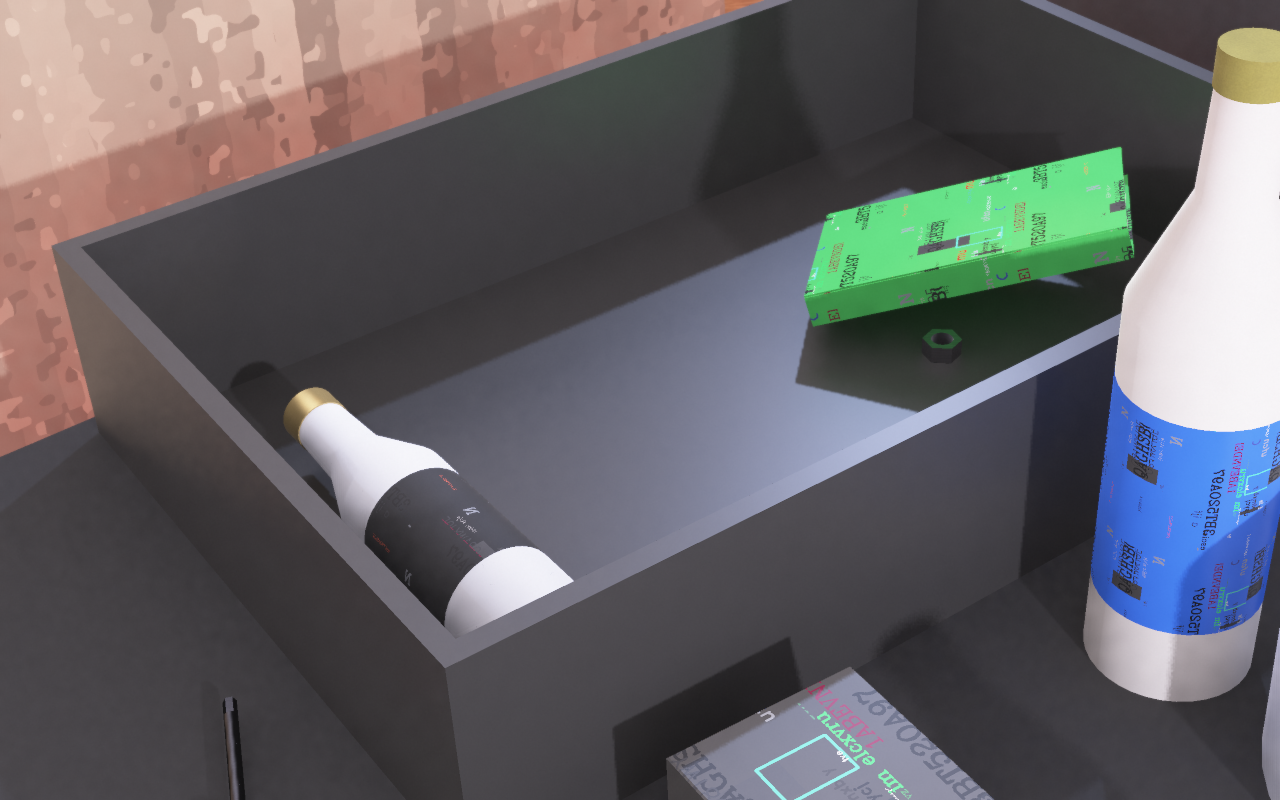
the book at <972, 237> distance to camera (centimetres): 108.0
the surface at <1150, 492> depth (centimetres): 80.7
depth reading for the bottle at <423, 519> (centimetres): 89.6
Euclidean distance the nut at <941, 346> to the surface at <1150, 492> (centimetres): 28.3
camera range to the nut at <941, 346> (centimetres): 107.7
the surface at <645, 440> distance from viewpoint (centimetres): 103.5
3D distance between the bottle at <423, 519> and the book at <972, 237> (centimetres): 37.0
